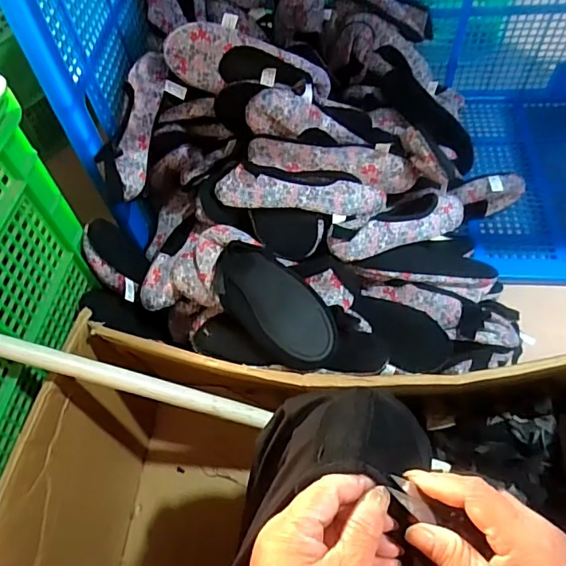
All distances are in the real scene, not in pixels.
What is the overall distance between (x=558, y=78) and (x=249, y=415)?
3.554ft

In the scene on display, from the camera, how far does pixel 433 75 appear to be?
3.837 feet

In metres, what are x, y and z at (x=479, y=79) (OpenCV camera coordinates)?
(0.483, -0.501, 1.235)

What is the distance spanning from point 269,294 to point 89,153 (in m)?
0.341

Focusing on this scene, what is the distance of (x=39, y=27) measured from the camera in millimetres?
602

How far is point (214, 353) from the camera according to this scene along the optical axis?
0.691 metres

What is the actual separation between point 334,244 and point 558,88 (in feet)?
2.712

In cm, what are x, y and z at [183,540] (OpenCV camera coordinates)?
(-15.2, 39.4, 76.8)

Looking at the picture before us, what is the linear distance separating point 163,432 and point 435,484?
617mm

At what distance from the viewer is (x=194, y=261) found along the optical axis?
28.54 inches

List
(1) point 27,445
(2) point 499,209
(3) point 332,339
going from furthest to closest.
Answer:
(2) point 499,209
(3) point 332,339
(1) point 27,445

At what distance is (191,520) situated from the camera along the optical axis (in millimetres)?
779

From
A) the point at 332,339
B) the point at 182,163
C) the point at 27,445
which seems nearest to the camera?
the point at 27,445

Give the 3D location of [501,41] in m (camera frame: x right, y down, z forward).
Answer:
(0.519, -0.574, 1.191)

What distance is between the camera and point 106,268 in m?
0.739

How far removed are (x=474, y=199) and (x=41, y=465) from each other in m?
0.848

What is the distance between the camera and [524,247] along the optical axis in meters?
0.990

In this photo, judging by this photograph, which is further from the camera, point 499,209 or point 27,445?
point 499,209

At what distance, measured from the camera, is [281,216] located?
77.6cm

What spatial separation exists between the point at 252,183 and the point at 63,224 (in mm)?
270

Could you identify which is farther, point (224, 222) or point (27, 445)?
point (224, 222)

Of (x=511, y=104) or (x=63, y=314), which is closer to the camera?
(x=63, y=314)

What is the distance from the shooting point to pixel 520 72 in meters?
1.205
